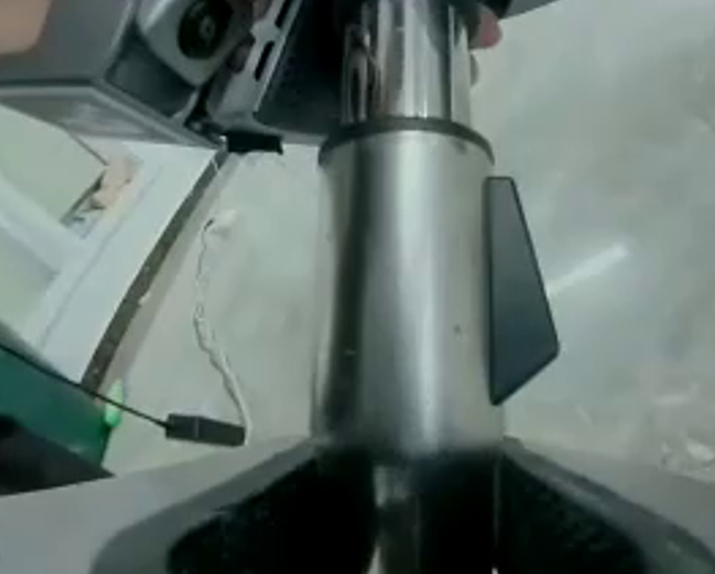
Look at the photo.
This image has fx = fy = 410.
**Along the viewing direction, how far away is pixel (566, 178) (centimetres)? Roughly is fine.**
That's 54 cm.

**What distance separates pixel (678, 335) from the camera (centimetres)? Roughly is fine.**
Pixel (678, 335) sits about 32 cm away.

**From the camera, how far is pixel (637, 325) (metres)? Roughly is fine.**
Around 0.36 m.

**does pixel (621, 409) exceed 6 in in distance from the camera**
yep

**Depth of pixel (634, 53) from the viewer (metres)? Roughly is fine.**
Approximately 0.55 m.

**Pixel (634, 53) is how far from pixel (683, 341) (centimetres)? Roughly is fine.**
Best guess: 55 cm.

